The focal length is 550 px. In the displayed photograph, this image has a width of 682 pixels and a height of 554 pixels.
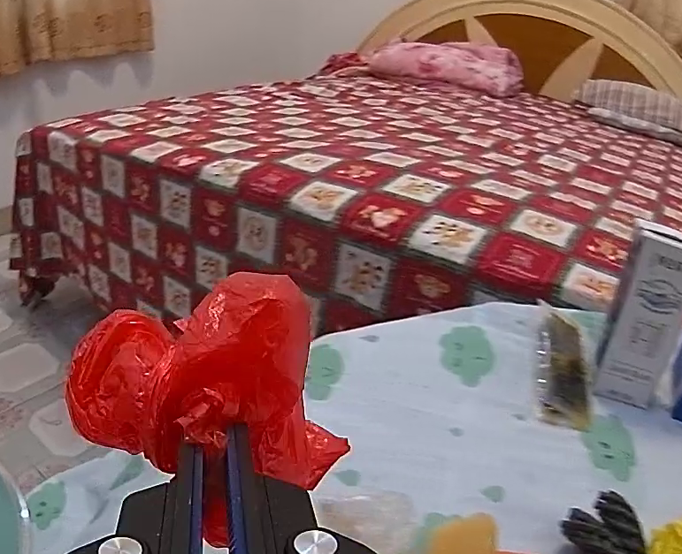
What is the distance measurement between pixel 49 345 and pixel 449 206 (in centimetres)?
115.0

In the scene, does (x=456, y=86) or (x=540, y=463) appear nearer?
(x=540, y=463)

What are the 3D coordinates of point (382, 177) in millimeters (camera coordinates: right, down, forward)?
(65, -147, 805)

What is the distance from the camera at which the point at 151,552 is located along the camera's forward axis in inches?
2.88

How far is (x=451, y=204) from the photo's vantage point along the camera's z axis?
2.382 ft

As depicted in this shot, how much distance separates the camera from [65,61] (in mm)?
1969

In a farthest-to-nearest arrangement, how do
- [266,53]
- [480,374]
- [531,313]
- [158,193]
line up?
[266,53], [158,193], [531,313], [480,374]

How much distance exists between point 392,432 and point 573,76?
2.351 metres

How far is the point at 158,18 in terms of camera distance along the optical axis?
2.273m

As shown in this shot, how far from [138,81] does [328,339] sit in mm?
2321

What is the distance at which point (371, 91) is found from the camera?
1.840 metres

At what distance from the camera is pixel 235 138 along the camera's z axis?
40.62 inches

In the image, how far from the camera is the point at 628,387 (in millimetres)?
374

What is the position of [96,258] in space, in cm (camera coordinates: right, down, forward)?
(-54.8, -4.6, 114.9)

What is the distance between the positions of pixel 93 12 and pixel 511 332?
7.319ft

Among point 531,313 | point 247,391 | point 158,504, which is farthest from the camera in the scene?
point 531,313

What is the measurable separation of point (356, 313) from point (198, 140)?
486 millimetres

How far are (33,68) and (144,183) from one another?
143.1 centimetres

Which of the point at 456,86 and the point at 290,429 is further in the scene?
the point at 456,86

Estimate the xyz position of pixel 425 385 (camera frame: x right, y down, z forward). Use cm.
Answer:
(5.9, 7.2, 36.7)

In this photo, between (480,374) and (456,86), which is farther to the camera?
(456,86)

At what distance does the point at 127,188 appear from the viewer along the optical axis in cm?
97.8

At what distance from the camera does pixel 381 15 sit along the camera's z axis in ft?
8.653
